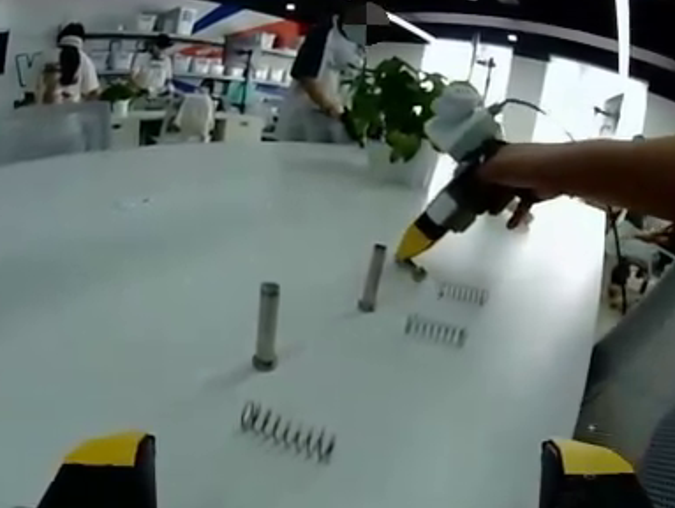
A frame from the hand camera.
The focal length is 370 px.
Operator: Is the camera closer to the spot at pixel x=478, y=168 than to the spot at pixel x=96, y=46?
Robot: yes
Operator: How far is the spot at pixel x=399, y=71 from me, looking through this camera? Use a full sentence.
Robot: In this image, the depth of the spot at pixel x=399, y=71 is roughly 840 mm.
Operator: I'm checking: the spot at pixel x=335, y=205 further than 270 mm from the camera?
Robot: yes
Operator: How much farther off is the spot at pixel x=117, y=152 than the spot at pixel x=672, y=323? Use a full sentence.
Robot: Compared with the spot at pixel x=672, y=323, the spot at pixel x=117, y=152 is farther from the lens by 673 mm.
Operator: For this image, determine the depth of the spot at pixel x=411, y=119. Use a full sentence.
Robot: The camera is separated from the spot at pixel x=411, y=119 by 824 mm.
